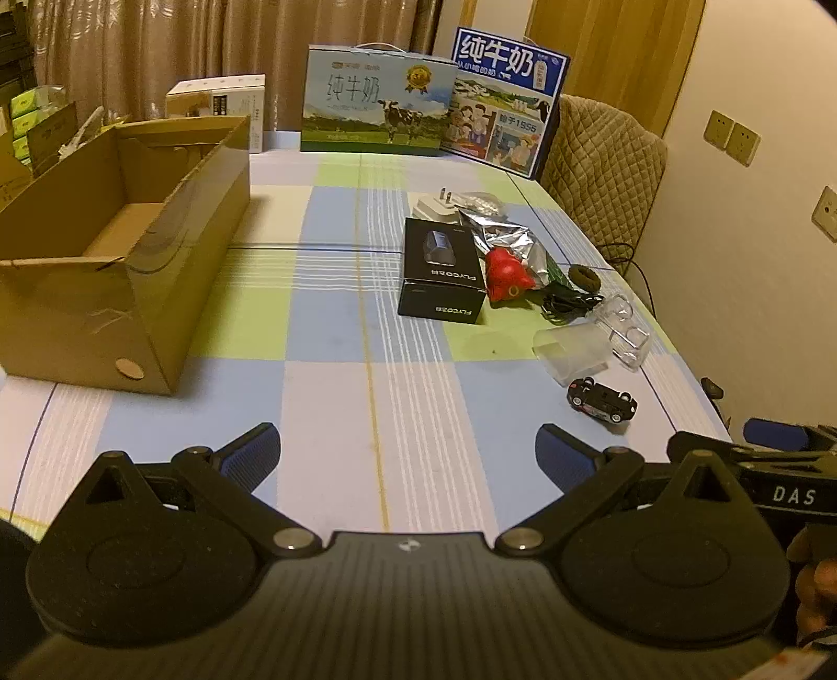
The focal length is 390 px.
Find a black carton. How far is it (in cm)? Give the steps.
Position in the image: (443, 284)
Edge pixels: (401, 266), (482, 275)
Size in the image = √((482 − 401)² + (275 − 266)²) = 81 px
Actual size ≈ 8.0 cm
Distance from the camera = focal length × actual size ÷ size in the image = 390 × 8.0 ÷ 81 = 38.5 cm
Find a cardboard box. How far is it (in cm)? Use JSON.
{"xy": [230, 95], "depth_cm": 52.1}
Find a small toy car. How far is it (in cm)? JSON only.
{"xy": [591, 397], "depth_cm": 32.0}
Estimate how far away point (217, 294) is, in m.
0.35
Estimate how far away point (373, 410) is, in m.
0.30
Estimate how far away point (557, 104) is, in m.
0.62
